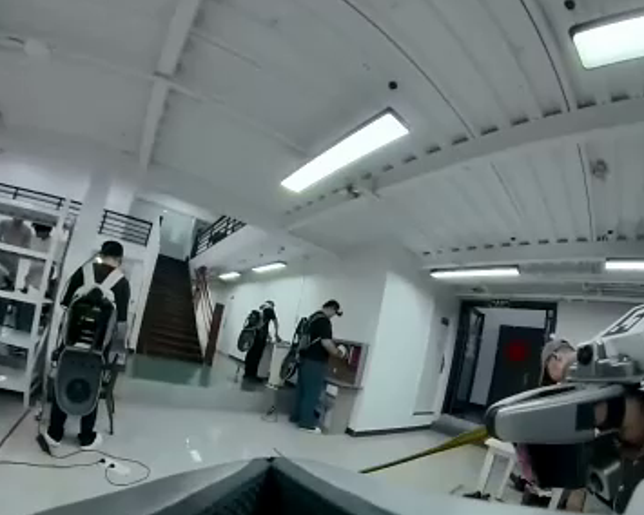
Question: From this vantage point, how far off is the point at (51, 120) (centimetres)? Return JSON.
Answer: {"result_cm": 205.3}

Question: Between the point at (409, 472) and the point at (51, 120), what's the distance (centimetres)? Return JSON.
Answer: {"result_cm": 549.1}

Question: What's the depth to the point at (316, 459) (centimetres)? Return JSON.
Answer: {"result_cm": 226.3}

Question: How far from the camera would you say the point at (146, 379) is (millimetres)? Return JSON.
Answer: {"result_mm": 2622}

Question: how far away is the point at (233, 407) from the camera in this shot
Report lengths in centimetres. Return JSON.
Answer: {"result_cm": 315.0}

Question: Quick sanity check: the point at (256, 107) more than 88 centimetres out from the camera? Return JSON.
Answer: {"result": true}

